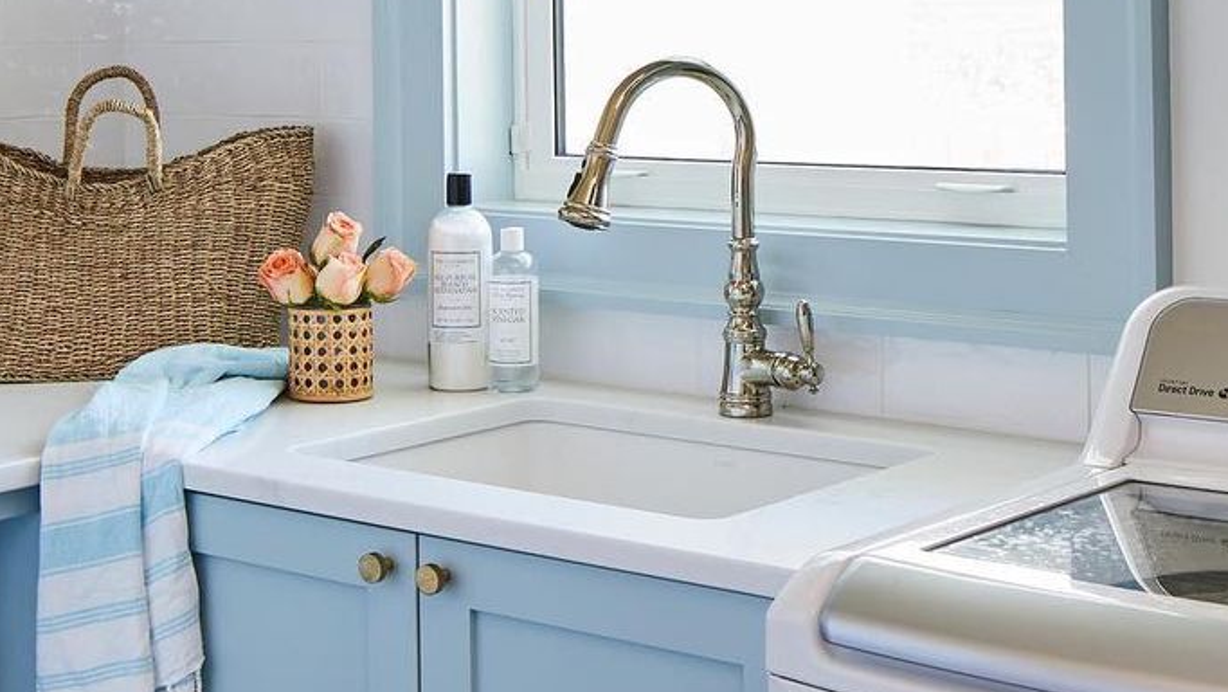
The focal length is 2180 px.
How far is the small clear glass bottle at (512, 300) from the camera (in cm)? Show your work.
Edge pixels: (510, 226), (514, 392)
True span: about 19.2 cm
Apparent span = sqrt((514 - 510)^2 + (392 - 226)^2) = 166 px
Depth = focal length * true span / apparent span = 2180 * 19.2 / 166 = 252.1 cm
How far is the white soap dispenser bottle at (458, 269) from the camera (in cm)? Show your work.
Edge pixels: (460, 171), (455, 393)
True span: about 25.9 cm
Apparent span = sqrt((460 - 455)^2 + (393 - 171)^2) = 222 px
Depth = focal length * true span / apparent span = 2180 * 25.9 / 222 = 254.3 cm
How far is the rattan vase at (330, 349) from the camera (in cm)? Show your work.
Edge pixels: (329, 309), (329, 405)
True span: about 10.9 cm
Apparent span = 405 - 309 = 96 px
Depth = focal length * true span / apparent span = 2180 * 10.9 / 96 = 247.5 cm
